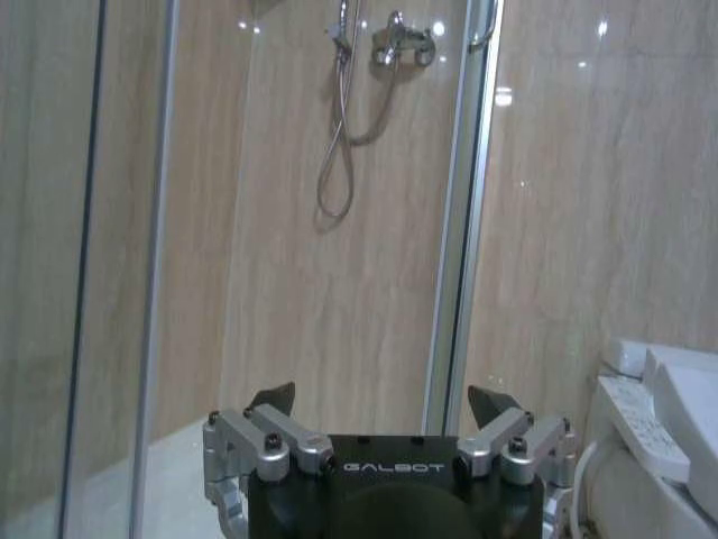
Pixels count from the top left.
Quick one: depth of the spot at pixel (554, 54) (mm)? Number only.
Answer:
1088
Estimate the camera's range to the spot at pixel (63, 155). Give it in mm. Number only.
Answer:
535
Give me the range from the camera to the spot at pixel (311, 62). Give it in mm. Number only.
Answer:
1262
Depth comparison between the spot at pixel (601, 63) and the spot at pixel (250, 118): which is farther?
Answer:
spot at pixel (250, 118)
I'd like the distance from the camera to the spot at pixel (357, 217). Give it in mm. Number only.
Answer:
1201
